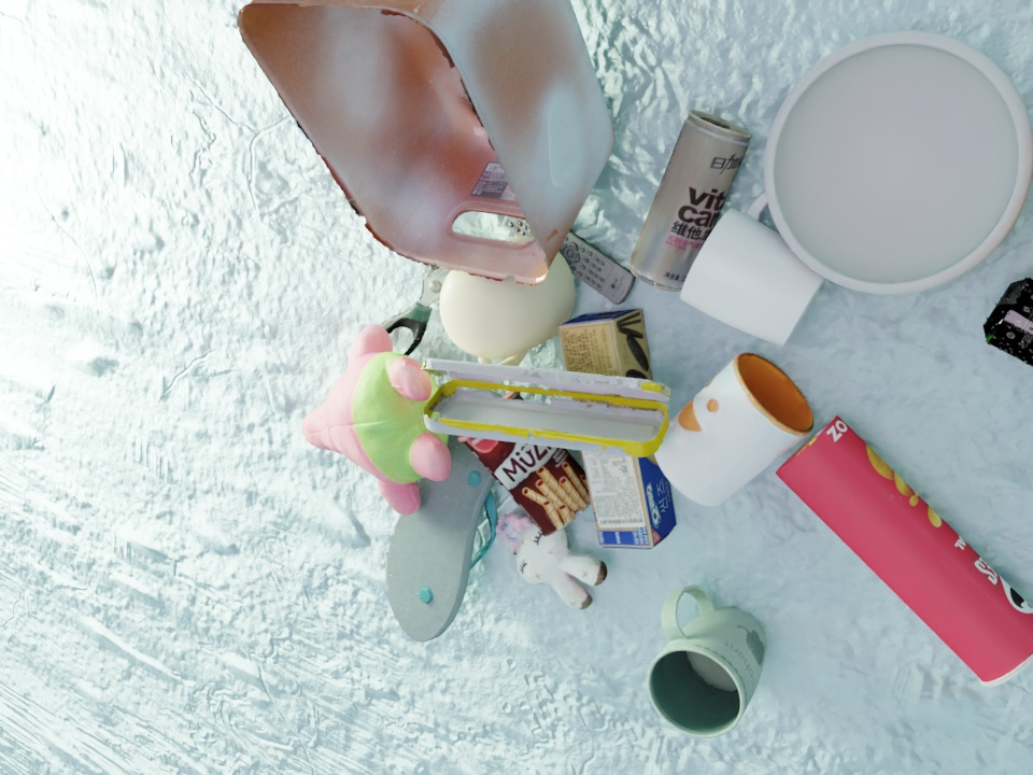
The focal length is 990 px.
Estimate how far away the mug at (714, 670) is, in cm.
85.0
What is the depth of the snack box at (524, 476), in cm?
89.9
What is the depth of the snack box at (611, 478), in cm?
86.7
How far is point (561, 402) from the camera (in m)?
0.782
